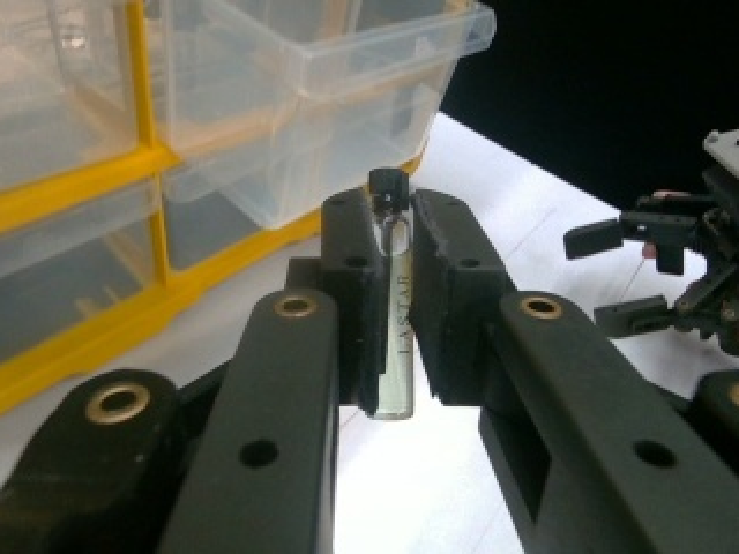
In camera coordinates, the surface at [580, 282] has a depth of 42.8 cm.
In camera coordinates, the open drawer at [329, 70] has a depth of 16.1 cm.
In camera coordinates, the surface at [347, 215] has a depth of 10.6 cm.
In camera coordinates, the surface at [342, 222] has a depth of 10.4 cm.
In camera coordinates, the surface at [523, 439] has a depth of 7.7 cm.
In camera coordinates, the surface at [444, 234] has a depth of 9.8 cm.
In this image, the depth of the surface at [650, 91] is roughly 105.4 cm.
